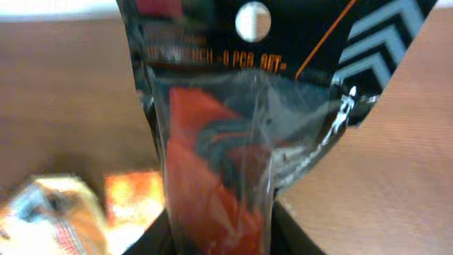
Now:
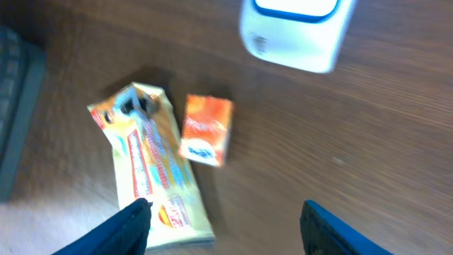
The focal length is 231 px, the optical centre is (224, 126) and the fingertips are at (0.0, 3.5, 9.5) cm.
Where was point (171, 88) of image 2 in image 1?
[89, 174]
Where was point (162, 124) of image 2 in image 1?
[81, 221]
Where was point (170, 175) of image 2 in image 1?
out of view
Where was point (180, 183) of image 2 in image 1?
out of view
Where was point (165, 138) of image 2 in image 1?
[88, 238]
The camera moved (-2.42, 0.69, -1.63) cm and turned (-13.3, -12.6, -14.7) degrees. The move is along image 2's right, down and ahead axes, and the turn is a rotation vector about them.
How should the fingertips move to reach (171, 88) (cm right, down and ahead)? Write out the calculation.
Same point in image 1: (89, 174)
Lens distortion: small
With the camera's turn undone = (89, 174) rotated by (13.3, 12.6, 14.7) degrees = (150, 92)
Parallax in x = 150 - 171 = -21 px
Pixels from centre = 150 - 224 = -74 px
Depth = (focal length * move right - pixels from centre * move ahead) / parallax = (231 * (-2.42) - (-74) * (-1.63)) / (-21) = (-559.02 - 120.62) / (-21) = -679.64 / (-21) = 32.4 cm
Right of the camera = (x - centre x) * depth / focal length = (171 - 224) * 32.4 / 231 = -7.4 cm
Down from the camera = (y - centre y) * depth / focal length = (88 - 126) * 32.4 / 231 = -5.3 cm
From the fingertips = (right, down, depth) - fingertips = (-7.4, -5.3, 32.4) - (0.0, 3.5, 9.5) = (-7.4, -8.8, 22.9) cm
Would closing now pinch that exact spot? no
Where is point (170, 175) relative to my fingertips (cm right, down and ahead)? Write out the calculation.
Same point in image 1: out of view, so can't triangulate
Depth by eye ≈ 26.9 cm
Right of the camera = (x - centre x) * depth / focal length = (170 - 224) * 26.9 / 231 = -6.3 cm
Down from the camera = (y - centre y) * depth / focal length = (175 - 126) * 26.9 / 231 = 5.7 cm
From the fingertips = (right, down, depth) - fingertips = (-6.3, 5.7, 26.9) - (0.0, 3.5, 9.5) = (-6.3, 2.2, 17.4) cm
Would closing now pinch that exact spot? no
